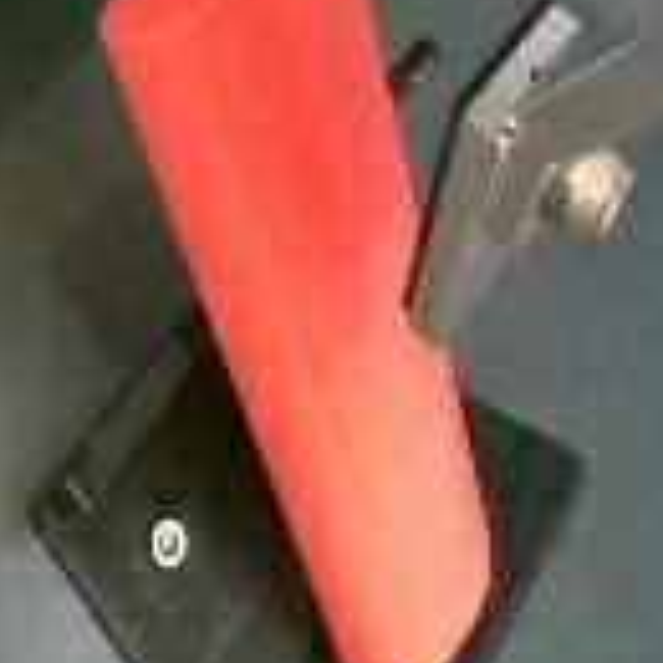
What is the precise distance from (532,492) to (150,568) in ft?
0.365

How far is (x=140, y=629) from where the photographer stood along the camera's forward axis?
21.0 cm

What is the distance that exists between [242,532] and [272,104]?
4.68 inches

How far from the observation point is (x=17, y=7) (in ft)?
0.745

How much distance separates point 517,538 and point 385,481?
70mm

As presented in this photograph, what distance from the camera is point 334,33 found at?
0.137 metres

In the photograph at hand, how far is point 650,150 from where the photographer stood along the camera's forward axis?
0.337 metres

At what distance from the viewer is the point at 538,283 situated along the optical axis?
0.300m

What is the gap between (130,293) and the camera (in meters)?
0.230

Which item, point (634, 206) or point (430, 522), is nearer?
point (430, 522)

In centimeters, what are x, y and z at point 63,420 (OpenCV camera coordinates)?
(-7.4, 1.9, 21.6)

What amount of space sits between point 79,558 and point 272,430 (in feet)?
0.226

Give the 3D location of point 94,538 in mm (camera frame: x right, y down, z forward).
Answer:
(-63, 41, 208)

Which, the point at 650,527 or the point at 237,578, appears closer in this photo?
the point at 237,578

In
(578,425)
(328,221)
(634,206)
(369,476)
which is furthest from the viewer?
(634,206)

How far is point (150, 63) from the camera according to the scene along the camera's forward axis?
0.412 ft

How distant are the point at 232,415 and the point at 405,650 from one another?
0.067 meters

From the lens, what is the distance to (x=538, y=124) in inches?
4.34

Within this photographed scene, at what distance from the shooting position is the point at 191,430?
0.225 meters

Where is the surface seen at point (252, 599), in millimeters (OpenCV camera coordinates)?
(-23, 56, 225)

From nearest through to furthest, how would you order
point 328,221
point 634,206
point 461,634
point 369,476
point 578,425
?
point 328,221 < point 369,476 < point 461,634 < point 578,425 < point 634,206

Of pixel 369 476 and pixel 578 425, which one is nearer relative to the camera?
pixel 369 476

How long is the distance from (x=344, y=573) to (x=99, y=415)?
7.6cm
